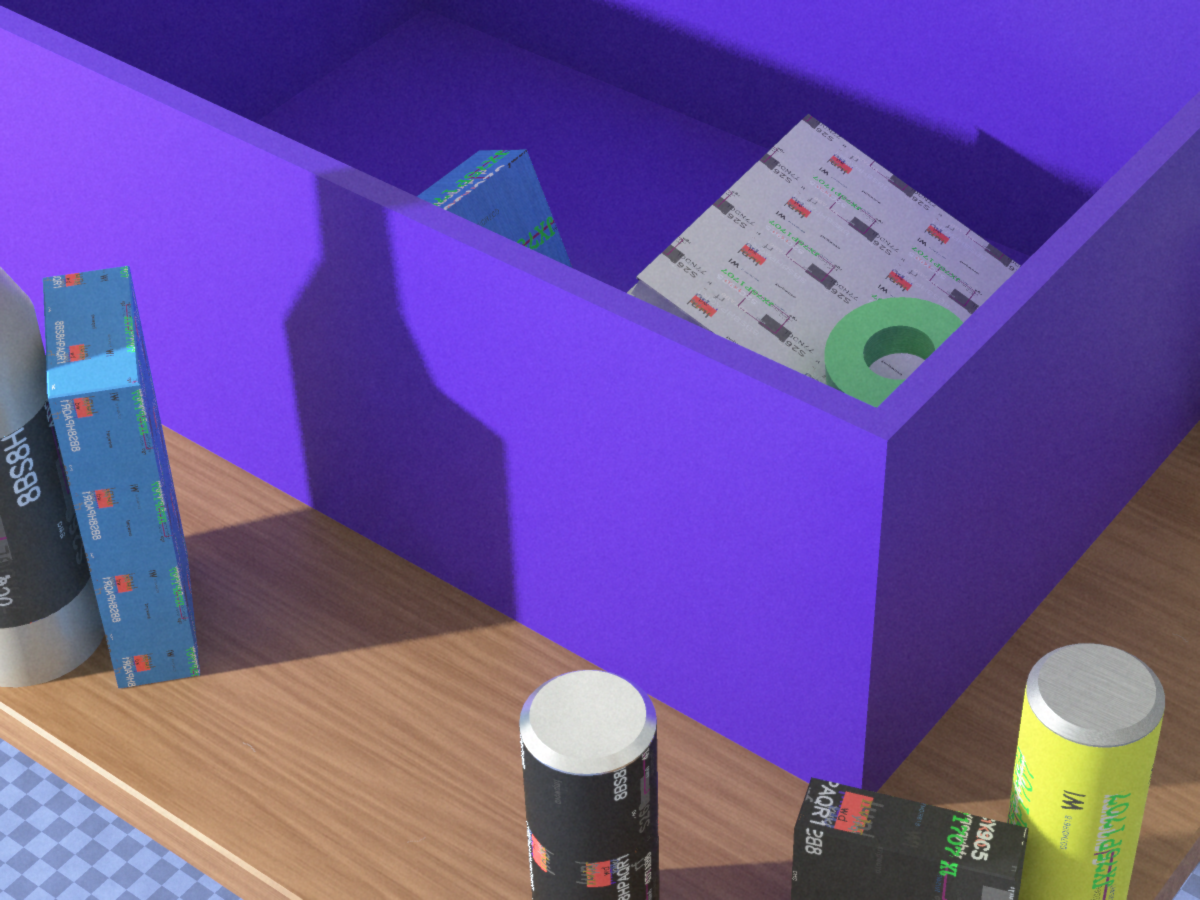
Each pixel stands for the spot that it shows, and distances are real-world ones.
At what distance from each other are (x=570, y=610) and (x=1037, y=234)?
387mm

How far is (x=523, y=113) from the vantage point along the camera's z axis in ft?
4.740

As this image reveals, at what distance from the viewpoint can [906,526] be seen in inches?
37.31

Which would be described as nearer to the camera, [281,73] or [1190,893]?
[281,73]

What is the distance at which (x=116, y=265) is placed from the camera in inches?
46.59

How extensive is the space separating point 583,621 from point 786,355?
0.154 metres

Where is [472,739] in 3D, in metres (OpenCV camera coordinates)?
(-0.058, 0.132, 1.080)

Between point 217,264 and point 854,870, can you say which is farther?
point 217,264

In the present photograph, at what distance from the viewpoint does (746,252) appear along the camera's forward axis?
1.128 m

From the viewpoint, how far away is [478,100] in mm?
1457

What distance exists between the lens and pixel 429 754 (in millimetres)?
1074

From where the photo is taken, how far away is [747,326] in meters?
1.084

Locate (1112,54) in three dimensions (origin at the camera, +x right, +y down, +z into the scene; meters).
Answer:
(0.263, -0.203, 1.215)

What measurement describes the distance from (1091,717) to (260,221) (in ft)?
1.432

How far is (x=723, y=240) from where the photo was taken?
44.33 inches

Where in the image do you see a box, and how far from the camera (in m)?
(119,474), 1.021 m

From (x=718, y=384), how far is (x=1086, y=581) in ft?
0.956

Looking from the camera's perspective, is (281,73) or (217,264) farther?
(281,73)
